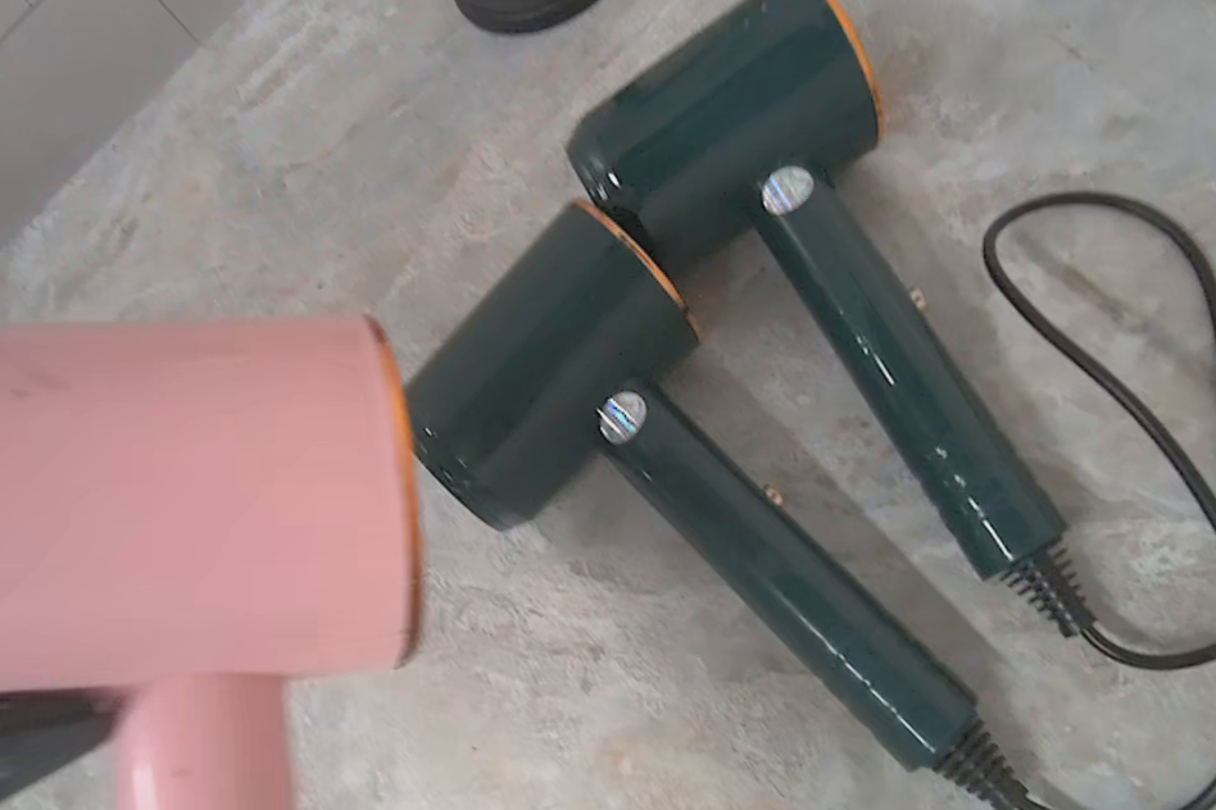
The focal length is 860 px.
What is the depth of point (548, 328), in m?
0.330
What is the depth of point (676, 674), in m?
0.346
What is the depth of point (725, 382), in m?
0.375
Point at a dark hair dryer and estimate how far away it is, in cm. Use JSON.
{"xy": [708, 153], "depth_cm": 34.3}
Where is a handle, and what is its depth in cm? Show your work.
Pixel: (794, 585)
Edges: (612, 404), (953, 745)
Apparent size = √((953 − 612)² + (745 − 404)²) = 482 px
True size ≈ 16.2 cm
Depth = focal length × true size ÷ apparent size = 860 × 16.2 ÷ 482 = 28.9 cm
